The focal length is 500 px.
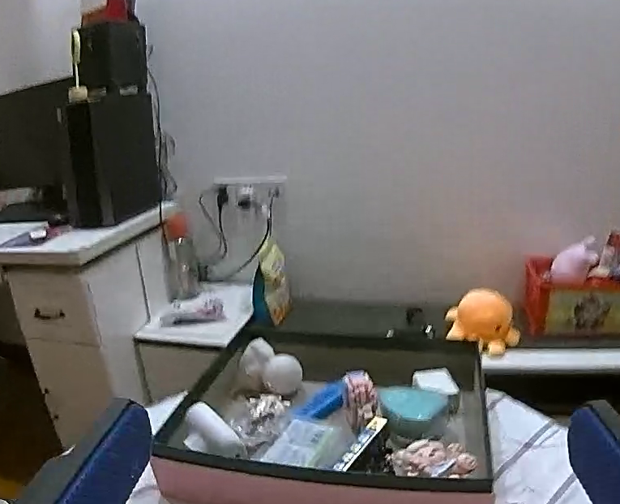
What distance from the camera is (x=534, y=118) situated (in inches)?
51.32

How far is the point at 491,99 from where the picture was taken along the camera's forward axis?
4.337 feet

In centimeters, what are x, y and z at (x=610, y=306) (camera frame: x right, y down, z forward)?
(81.7, 14.7, 118.5)

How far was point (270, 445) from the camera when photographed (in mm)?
415

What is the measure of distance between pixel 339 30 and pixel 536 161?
0.694 metres

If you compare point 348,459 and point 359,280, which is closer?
point 348,459

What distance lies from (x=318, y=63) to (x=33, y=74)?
1.159 m

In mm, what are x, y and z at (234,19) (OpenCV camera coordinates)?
(-246, -721, 1430)

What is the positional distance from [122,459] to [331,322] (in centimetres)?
137.1

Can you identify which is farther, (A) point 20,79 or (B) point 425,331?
(A) point 20,79

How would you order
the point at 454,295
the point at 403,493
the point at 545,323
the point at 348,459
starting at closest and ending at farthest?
the point at 403,493 < the point at 348,459 < the point at 545,323 < the point at 454,295

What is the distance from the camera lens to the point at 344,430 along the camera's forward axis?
480 mm

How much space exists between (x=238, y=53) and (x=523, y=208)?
986 mm

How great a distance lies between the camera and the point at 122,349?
4.305ft

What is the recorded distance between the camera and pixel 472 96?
1.331 m

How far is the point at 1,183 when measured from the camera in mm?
1613

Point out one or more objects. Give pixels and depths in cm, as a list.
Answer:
- orange plush octopus [481, 318]: 120.2 cm
- doll [435, 458]: 37.2 cm
- white cylinder [214, 430]: 41.8 cm
- pink box [322, 499]: 35.6 cm
- monitor [23, 150]: 154.8 cm
- low dark shelf [577, 357]: 113.2 cm

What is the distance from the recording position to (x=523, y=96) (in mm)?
1296
